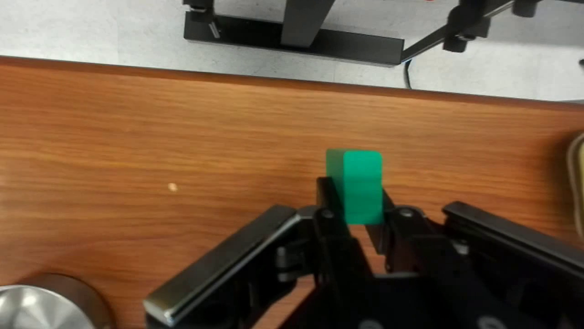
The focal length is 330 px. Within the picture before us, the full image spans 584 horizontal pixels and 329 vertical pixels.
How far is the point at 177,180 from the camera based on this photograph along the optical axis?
0.759ft

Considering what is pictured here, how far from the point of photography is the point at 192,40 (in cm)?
91.2

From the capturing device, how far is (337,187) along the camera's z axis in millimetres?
152

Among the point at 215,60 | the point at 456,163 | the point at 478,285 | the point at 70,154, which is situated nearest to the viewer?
the point at 478,285

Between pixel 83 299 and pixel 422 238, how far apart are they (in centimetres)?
22.1

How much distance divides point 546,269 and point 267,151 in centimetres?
17.0

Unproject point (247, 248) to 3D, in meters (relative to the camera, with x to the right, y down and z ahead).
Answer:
(-0.014, 0.026, 0.105)

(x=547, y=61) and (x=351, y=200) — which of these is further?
(x=547, y=61)

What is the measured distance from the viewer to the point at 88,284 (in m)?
0.236

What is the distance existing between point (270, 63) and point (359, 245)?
0.925 meters

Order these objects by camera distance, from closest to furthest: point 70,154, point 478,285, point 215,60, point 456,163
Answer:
point 478,285 → point 70,154 → point 456,163 → point 215,60

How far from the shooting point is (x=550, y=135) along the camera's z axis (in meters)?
0.248

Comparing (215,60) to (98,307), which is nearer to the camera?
(98,307)

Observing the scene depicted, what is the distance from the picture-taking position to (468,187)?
25.0cm

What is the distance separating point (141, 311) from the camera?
0.240 metres

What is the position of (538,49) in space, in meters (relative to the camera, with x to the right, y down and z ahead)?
(0.730, -0.346, 0.996)

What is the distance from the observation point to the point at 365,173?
139 millimetres

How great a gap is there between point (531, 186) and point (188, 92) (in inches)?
10.22

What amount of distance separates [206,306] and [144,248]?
0.173 metres

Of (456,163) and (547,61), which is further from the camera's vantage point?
(547,61)

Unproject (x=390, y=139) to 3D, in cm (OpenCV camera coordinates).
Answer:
(7.1, -1.9, 24.3)

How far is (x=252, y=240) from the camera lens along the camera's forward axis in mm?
110

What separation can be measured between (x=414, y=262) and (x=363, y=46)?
910mm
